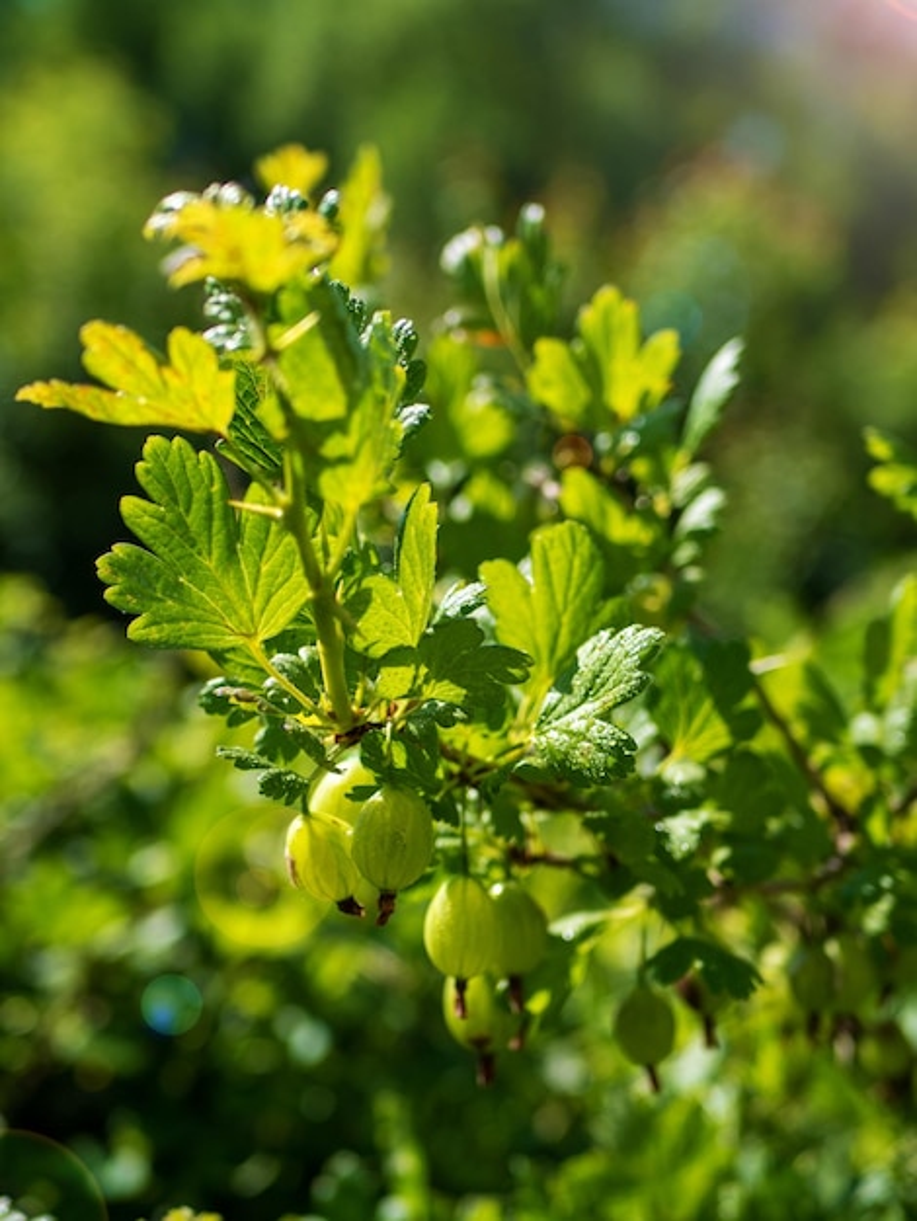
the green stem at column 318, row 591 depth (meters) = 0.29
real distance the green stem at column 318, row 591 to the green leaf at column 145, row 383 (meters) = 0.04
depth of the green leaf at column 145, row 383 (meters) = 0.28
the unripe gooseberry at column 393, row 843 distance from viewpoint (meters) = 0.30
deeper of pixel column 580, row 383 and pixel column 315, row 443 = pixel column 580, row 383
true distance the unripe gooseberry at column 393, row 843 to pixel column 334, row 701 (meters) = 0.02
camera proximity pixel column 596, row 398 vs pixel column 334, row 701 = pixel column 334, row 701
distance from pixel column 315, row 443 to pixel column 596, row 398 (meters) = 0.16
